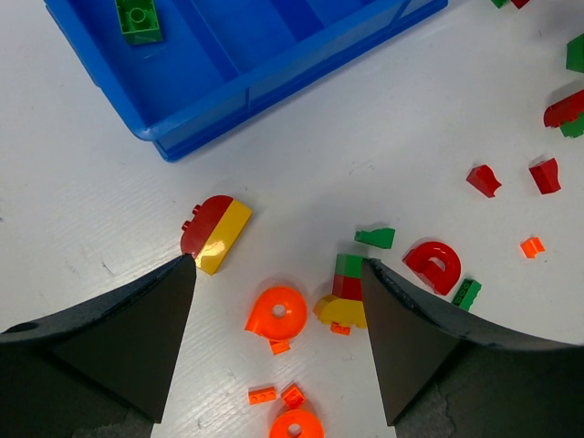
Which of the red arch at [433, 266] and the tray at [246, 91] is at the front, depth-wise? tray
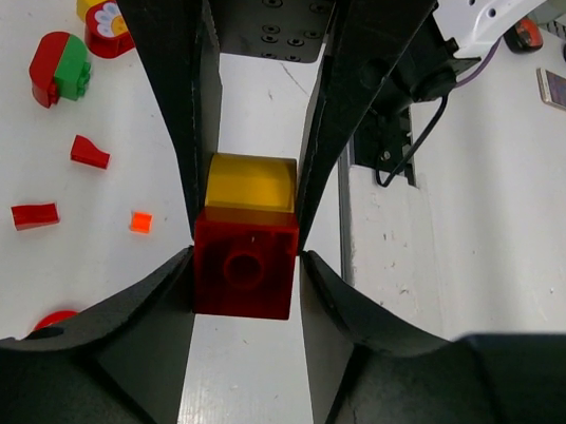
Which of the spot at [110, 285] and the spot at [388, 342] is at the front, depth-wise? spot at [388, 342]
